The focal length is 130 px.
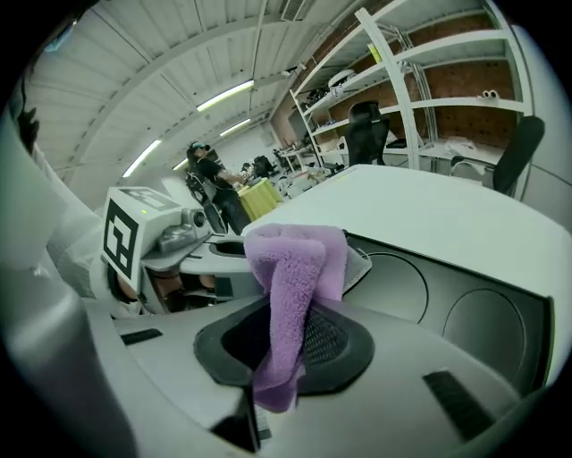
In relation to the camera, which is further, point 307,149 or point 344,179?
point 307,149

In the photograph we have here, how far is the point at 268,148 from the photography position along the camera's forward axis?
5.00m

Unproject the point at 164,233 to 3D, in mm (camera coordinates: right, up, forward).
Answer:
(-106, -5, 93)

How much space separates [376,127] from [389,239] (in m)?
1.16

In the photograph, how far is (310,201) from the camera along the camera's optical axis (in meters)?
0.48

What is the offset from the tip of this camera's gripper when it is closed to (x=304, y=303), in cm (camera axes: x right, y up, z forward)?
(1.7, 0.7, -3.2)

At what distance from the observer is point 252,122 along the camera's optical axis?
4.47 meters

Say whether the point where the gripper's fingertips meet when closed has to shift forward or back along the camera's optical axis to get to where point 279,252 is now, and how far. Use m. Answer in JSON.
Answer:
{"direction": "back", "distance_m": 0.027}

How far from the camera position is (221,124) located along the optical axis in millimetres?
3844

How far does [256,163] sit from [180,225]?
5.27m

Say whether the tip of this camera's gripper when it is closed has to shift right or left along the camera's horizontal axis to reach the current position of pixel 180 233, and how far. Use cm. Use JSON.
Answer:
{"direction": "left", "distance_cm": 8.9}

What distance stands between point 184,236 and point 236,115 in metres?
5.65

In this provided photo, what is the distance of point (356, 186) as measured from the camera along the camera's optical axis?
416 millimetres

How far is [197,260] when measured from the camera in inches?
3.82

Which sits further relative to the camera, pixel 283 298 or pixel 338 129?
pixel 338 129

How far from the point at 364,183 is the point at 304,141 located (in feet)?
12.42

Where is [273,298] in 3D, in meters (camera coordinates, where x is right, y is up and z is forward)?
(-0.008, -0.043, 0.076)

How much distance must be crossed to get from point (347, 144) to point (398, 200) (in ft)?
3.07

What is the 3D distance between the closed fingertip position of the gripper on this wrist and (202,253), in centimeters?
7.5

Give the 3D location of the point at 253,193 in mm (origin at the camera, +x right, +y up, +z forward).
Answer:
(-430, 429, 1666)

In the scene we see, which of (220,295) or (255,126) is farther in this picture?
(255,126)

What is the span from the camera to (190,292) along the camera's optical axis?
99mm

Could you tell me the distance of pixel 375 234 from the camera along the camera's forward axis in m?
0.24

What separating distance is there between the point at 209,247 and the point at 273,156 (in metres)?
5.80

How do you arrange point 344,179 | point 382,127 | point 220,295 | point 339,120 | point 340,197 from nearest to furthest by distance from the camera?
point 220,295 → point 340,197 → point 344,179 → point 382,127 → point 339,120

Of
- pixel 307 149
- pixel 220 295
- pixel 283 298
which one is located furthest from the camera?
pixel 307 149

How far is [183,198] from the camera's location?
4401 millimetres
